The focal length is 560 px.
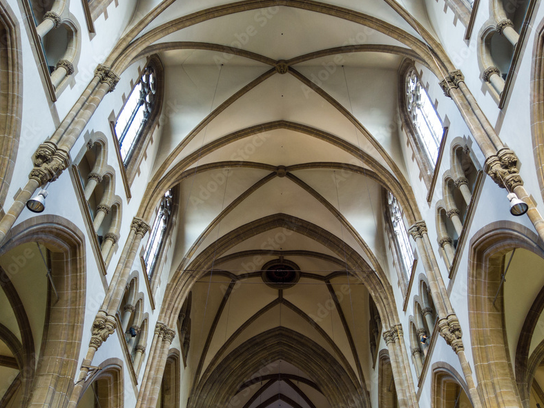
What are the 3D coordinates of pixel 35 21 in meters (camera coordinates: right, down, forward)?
(-4.13, -3.20, 9.97)

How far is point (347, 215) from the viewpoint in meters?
21.0

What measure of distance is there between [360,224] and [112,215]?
997cm

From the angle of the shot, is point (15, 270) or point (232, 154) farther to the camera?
point (232, 154)

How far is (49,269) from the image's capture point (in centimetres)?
1207

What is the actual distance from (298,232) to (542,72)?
1505 centimetres

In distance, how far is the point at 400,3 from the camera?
46.9 feet

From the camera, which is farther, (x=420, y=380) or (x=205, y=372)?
(x=205, y=372)

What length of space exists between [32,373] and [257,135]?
1080 cm

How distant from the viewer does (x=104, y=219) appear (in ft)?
45.9

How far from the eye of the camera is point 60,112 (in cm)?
1072

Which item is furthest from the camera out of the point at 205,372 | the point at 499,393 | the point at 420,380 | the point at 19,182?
the point at 205,372

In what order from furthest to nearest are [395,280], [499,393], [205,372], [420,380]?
[205,372] → [395,280] → [420,380] → [499,393]

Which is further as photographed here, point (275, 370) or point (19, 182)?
point (275, 370)

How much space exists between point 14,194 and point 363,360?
18945 mm

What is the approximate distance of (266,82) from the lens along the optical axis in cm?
1801

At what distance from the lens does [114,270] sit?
14.0 meters

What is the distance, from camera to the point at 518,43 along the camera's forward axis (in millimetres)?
9326

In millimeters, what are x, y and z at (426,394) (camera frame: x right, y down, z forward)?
(4225, 5213, 15339)

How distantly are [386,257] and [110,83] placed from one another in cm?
1203

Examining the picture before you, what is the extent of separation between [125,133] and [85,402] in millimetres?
7042

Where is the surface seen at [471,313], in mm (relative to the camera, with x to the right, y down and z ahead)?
(4172, 2291, 11640)

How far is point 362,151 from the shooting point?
18066 mm
